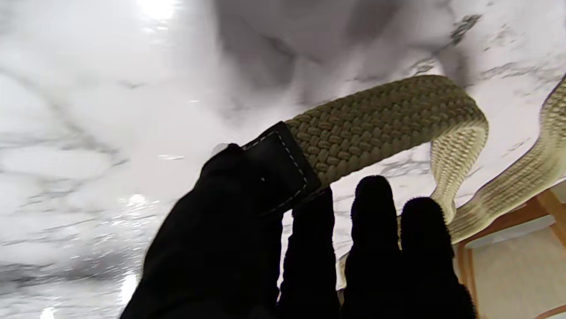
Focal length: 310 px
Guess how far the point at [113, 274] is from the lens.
Approx. 324 millimeters.
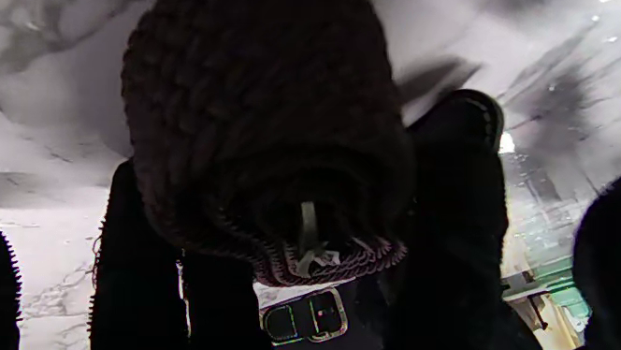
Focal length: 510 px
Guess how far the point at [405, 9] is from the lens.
Approx. 111 millimeters.
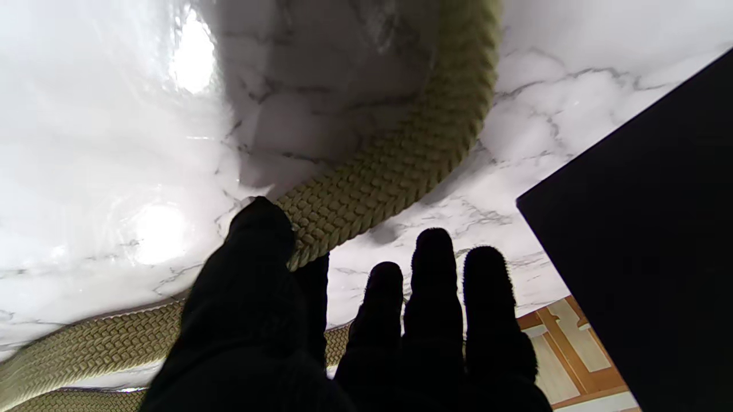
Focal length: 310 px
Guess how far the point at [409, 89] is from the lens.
Approx. 98 millimeters.
